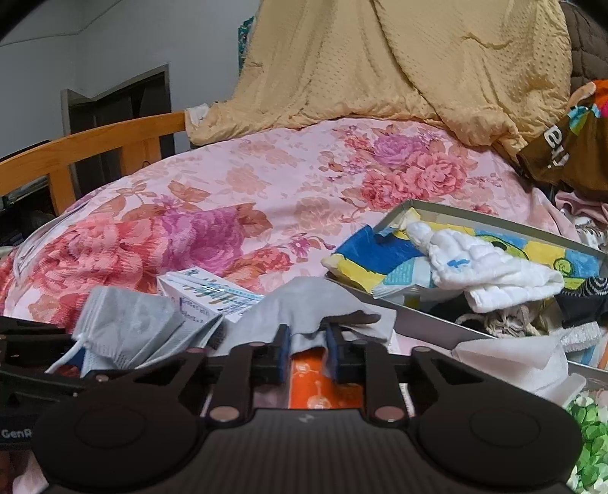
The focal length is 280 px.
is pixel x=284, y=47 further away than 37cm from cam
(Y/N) Y
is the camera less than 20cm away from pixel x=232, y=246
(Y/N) N
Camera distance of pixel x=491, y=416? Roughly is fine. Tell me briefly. That's 5cm.
